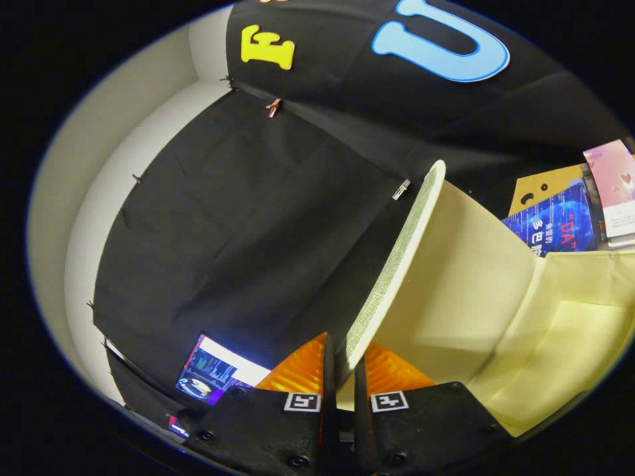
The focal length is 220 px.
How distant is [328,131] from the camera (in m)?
0.90

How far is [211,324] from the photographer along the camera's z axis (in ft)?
2.63

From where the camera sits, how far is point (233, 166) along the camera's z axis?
90.2cm

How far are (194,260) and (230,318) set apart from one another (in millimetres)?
325

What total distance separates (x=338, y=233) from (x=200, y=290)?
0.66 metres

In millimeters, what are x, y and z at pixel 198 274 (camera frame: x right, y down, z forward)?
(-527, 171, 838)

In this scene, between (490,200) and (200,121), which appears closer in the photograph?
(490,200)

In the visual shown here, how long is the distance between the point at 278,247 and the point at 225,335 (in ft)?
1.65

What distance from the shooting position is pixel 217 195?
0.88 metres

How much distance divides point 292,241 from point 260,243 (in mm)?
131

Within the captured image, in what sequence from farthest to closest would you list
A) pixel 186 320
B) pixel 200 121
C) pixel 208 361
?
pixel 200 121
pixel 186 320
pixel 208 361

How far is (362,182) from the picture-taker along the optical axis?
2.828 ft

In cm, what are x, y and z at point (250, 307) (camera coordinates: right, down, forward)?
(-27.7, 31.5, 80.4)

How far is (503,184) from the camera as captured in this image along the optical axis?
0.55 meters

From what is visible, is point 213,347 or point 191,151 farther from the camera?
point 191,151

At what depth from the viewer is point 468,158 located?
58.2 centimetres

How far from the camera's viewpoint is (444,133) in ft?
1.86
